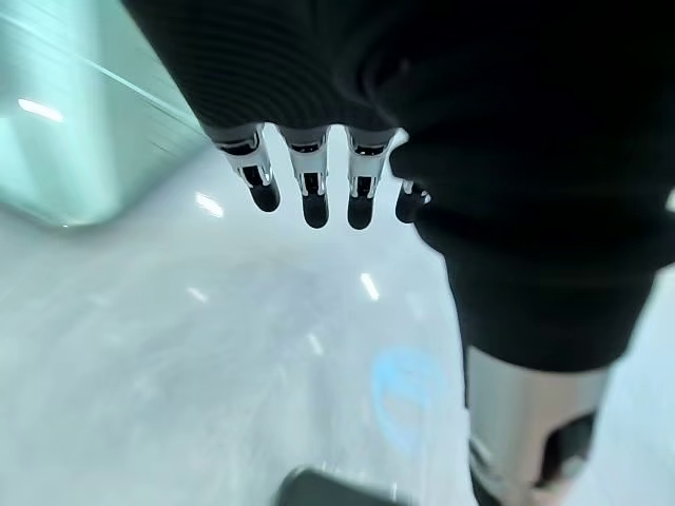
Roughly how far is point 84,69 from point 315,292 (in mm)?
181

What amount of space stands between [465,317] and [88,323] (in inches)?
6.79

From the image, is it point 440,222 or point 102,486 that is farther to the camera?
point 102,486

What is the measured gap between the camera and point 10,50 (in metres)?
0.152

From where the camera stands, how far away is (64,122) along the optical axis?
18.9 cm

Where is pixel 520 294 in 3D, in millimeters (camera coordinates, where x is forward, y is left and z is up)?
(62, -33, -4)

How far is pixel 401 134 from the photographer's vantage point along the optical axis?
198mm

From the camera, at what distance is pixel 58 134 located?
18.6 cm

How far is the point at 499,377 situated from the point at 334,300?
0.153m

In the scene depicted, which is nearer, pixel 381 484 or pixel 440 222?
pixel 440 222

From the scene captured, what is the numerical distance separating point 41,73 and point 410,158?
0.215 metres

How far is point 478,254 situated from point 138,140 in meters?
0.233

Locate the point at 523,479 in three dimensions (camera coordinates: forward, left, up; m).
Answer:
(0.091, -0.049, -0.057)

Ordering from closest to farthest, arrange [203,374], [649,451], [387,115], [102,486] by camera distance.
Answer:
[387,115], [102,486], [203,374], [649,451]

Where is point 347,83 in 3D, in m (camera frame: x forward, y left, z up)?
(0.062, 0.000, 0.035)

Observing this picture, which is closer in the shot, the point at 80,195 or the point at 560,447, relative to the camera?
the point at 560,447

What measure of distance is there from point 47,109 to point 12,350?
0.140 metres

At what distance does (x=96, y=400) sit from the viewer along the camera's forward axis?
14.5 centimetres

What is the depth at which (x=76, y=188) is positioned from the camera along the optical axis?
181 millimetres

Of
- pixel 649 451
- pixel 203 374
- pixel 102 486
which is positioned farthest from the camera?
pixel 649 451

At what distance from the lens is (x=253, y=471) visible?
15.5 cm

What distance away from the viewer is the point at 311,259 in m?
0.236

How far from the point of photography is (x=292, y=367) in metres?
0.189
